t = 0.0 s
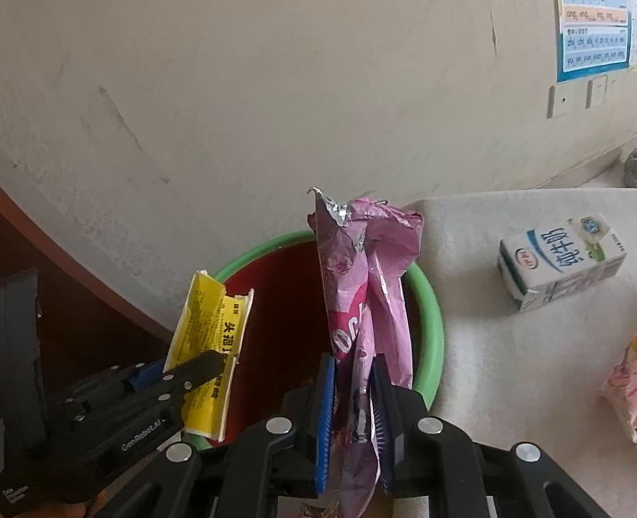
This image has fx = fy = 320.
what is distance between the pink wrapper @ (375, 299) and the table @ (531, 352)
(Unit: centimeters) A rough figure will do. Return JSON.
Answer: {"estimate_cm": 17}
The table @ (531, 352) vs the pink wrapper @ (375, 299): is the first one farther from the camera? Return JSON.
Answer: {"estimate": true}
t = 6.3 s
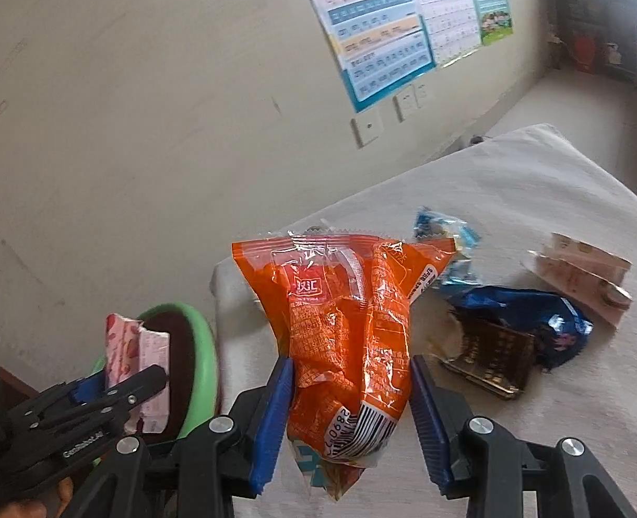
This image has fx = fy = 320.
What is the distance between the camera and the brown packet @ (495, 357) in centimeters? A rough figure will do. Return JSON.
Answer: {"estimate_cm": 21}
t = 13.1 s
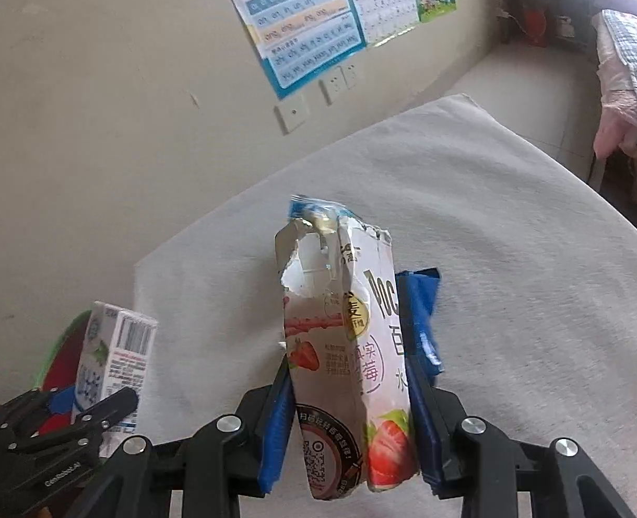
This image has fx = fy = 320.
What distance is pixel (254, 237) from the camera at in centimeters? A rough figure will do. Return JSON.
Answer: {"estimate_cm": 36}
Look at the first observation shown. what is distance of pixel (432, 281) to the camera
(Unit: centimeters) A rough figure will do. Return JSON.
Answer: {"estimate_cm": 27}
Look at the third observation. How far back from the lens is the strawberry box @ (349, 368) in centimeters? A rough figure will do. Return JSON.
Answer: {"estimate_cm": 9}
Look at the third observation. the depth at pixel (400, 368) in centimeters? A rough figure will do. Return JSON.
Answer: {"estimate_cm": 9}
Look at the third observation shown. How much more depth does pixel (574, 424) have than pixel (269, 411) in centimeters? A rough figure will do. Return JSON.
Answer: {"estimate_cm": 6}
